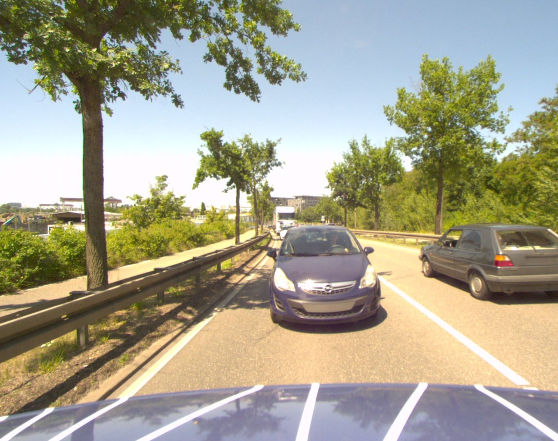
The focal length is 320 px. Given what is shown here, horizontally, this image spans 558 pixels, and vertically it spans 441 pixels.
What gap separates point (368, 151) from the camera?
27.8 meters

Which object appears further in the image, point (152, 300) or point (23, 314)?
point (23, 314)

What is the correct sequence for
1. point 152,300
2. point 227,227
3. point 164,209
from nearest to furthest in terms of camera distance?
1. point 152,300
2. point 164,209
3. point 227,227

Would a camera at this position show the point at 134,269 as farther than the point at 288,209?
No

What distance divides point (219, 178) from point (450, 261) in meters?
11.6

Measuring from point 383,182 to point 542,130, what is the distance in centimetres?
1168

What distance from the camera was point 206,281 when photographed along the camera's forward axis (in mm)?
9054

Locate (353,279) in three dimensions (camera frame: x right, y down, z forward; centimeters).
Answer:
(111, 87, 457)

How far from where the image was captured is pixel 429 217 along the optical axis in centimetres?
3180

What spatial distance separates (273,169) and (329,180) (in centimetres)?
1328

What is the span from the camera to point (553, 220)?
630 inches

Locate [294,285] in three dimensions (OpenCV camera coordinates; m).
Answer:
(0.24, 0.92, 4.46)

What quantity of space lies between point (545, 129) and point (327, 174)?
23.7 m

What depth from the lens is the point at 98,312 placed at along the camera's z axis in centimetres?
377

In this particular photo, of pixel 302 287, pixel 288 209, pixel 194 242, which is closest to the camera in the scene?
pixel 302 287

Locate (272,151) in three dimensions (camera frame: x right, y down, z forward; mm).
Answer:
(-399, -5978, 28140)

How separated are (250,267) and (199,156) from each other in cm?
745

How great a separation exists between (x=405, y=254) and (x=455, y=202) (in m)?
29.3

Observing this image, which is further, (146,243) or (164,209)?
(164,209)

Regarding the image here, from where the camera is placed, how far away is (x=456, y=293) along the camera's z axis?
6.58 metres

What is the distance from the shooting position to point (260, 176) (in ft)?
93.9

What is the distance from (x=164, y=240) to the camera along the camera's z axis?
1512cm

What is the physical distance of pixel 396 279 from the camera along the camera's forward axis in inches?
338
